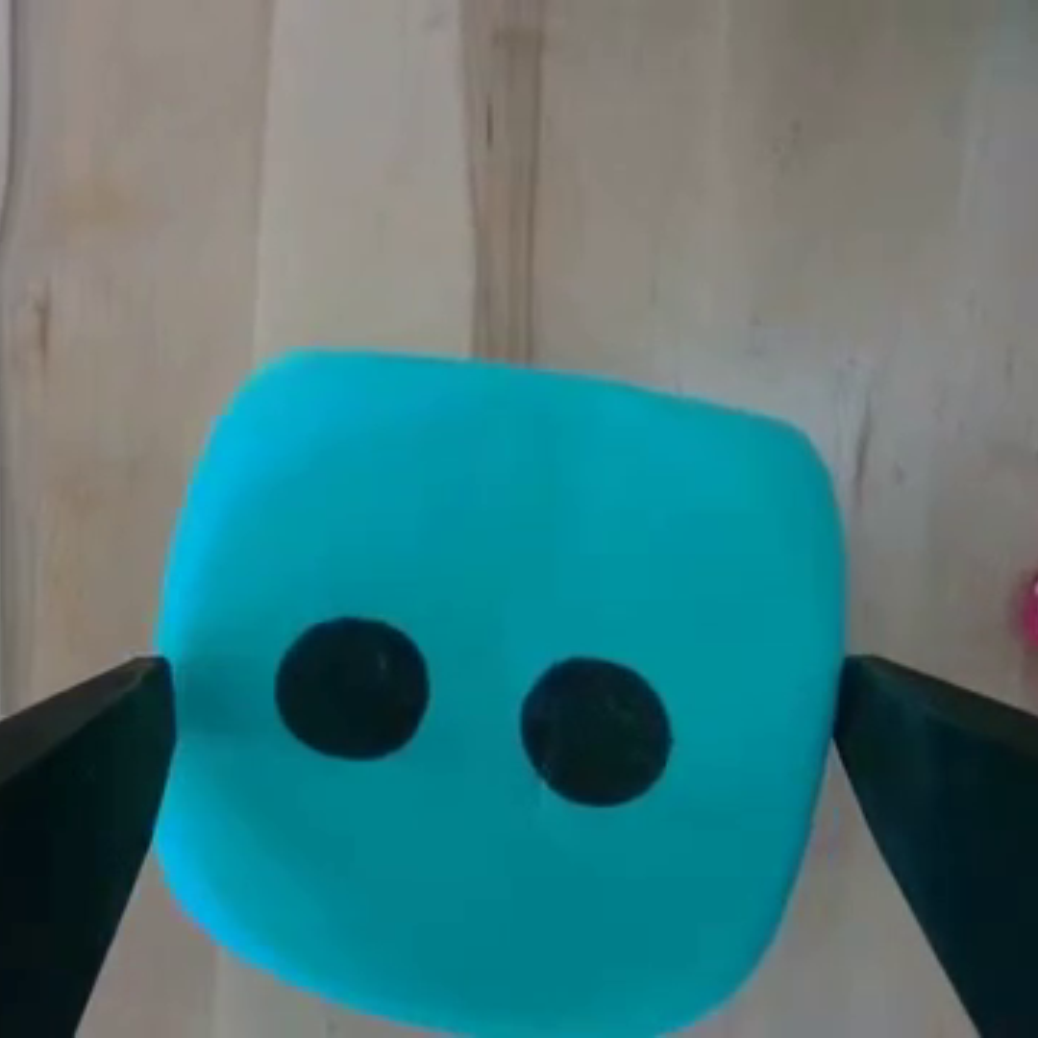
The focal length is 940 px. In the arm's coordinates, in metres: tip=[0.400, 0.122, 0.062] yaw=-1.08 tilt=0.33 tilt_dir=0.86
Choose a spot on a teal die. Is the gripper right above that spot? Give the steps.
Teal die: at (506, 592)
Spot straight below the gripper: (512, 690)
Gap right in the picture ≈ -0.001 m
Gap up in the picture ≈ 0.012 m
Picture right, in the arm's axes = (cos(yaw), sin(yaw)) = (cos(-1.08), sin(-1.08)) = (0.471, -0.882)
Picture up, in the arm's axes = (-sin(yaw), cos(yaw)) = (0.882, 0.471)
Move = gap right × picture right + gap up × picture up = -0.001 × (0.471, -0.882) + 0.012 × (0.882, 0.471) = (0.010, 0.007) m
Target = tip + move = (0.400, 0.122) + (0.010, 0.007) = (0.410, 0.129) m
Distance to move = √(0.010² + 0.007²) = 0.012 m
Lined up (within 0.02 m)? 0.012 < 0.02, so yes
